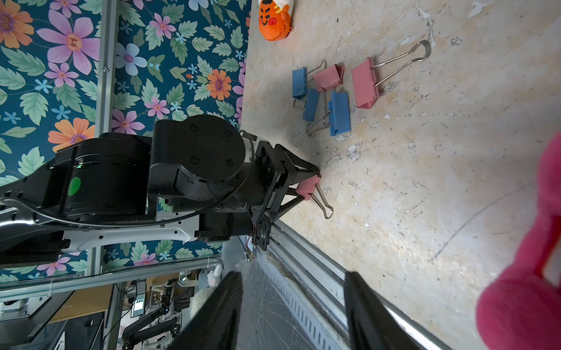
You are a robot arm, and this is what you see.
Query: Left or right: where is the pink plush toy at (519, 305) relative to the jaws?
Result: right
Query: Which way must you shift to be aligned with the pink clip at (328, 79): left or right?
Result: right
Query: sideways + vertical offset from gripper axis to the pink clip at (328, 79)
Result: right 5.5 cm, up 7.1 cm
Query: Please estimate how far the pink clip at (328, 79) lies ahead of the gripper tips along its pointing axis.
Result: roughly 25.8 cm
